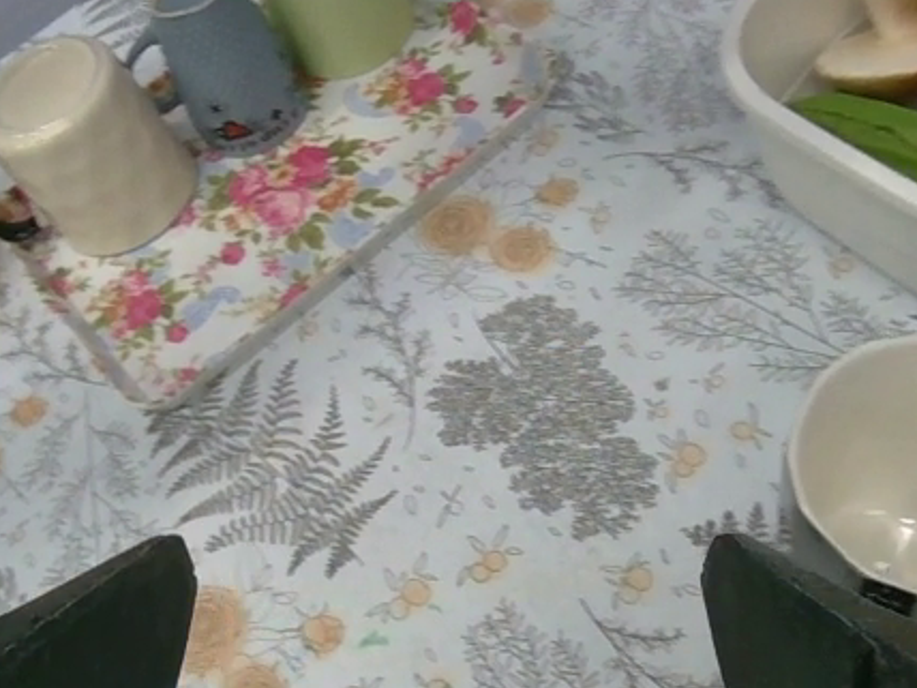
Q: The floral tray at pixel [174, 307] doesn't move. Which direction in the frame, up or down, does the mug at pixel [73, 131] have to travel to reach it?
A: down
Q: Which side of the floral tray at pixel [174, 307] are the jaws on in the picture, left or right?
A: right
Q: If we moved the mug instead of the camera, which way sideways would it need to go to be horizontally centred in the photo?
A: right
